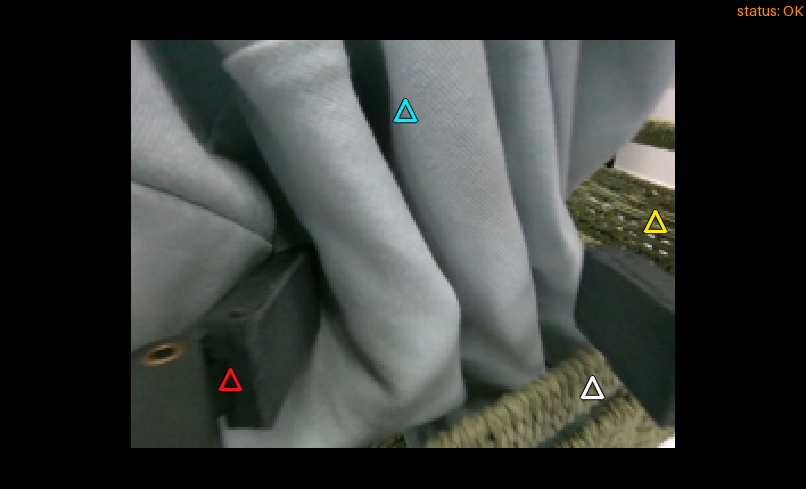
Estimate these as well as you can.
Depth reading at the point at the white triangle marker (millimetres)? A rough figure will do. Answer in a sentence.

The depth is 101 millimeters.

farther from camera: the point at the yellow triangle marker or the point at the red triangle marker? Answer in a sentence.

It's the point at the yellow triangle marker.

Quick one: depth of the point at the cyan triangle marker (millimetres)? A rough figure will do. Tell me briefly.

Depth: 87 millimeters.

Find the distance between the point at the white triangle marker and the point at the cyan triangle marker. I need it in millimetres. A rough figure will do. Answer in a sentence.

My estimate is 90 millimeters.

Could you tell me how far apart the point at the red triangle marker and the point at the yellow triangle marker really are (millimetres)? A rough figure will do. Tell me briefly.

Roughly 295 millimeters in a straight line.

